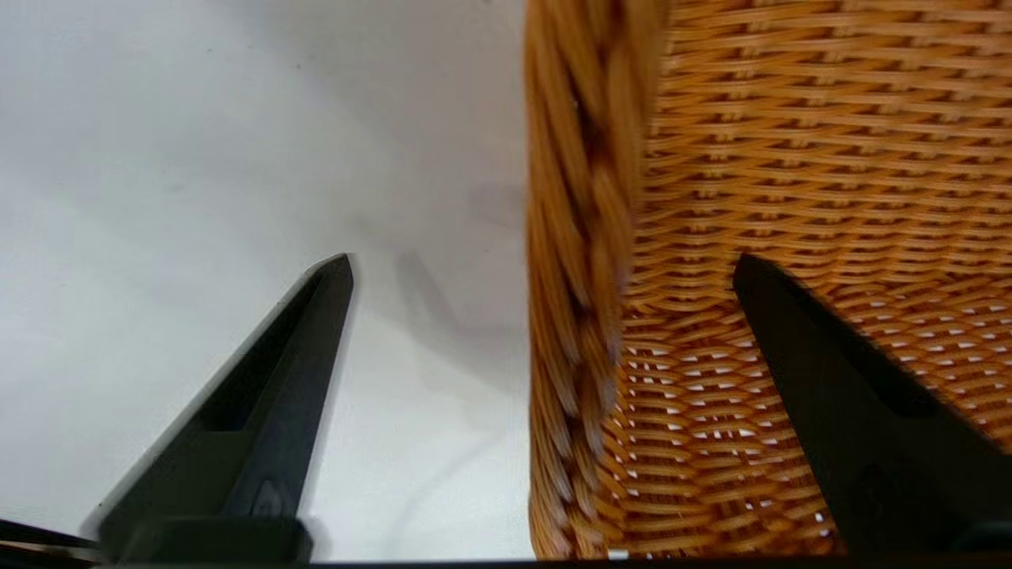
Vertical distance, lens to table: 0.150m
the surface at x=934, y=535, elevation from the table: 0.126m
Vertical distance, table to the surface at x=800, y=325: 0.087m
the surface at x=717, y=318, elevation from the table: 0.016m
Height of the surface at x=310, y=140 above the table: 0.000m
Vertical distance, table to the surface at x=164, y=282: 0.000m
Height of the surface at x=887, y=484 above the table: 0.117m
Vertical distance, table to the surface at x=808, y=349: 0.091m
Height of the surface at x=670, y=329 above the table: 0.017m
